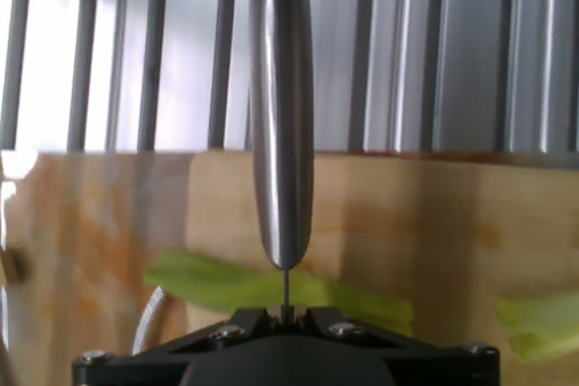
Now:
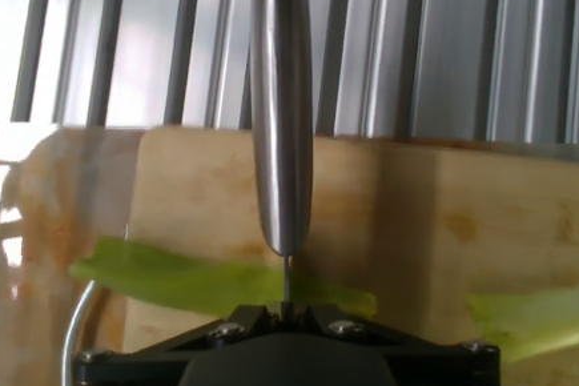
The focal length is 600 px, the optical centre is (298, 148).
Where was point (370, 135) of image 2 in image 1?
[398, 149]
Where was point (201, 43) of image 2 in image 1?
[237, 70]
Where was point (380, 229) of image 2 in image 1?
[411, 238]
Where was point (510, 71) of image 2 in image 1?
[525, 85]
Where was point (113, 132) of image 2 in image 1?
[163, 156]
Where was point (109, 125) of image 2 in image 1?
[158, 150]
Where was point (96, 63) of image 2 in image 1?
[141, 92]
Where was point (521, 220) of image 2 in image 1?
[538, 225]
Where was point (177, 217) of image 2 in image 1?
[227, 235]
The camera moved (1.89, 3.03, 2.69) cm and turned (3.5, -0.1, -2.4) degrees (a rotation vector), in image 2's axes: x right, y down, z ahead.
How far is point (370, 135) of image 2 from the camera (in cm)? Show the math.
Same point in image 1: (398, 149)
Lens distortion: small
Corrected for the turn = (398, 149) rotated by (-3.5, 0.1, 2.4) degrees = (398, 190)
Parallax in y = 190 - 135 = 55 px
Pixels from centre = 190 - 148 = 42 px
Depth = (focal length * move down - pixels from centre * move ahead) / parallax = (600 * 3.03 - 42 * 2.69) / 55 = (1818 - 112.98) / 55 = 1705.02 / 55 = 31.0 cm
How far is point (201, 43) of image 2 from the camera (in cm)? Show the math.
Same point in image 1: (237, 70)
Lens distortion: small
Corrected for the turn = (237, 70) rotated by (-3.5, 0.1, 2.4) degrees = (241, 105)
Parallax in y = 105 - 43 = 62 px
Pixels from centre = 105 - 148 = -43 px
Depth = (focal length * move down - pixels from centre * move ahead) / parallax = (600 * 3.03 - (-43) * 2.69) / 62 = (1818 - (-115.67)) / 62 = 1933.67 / 62 = 31.2 cm
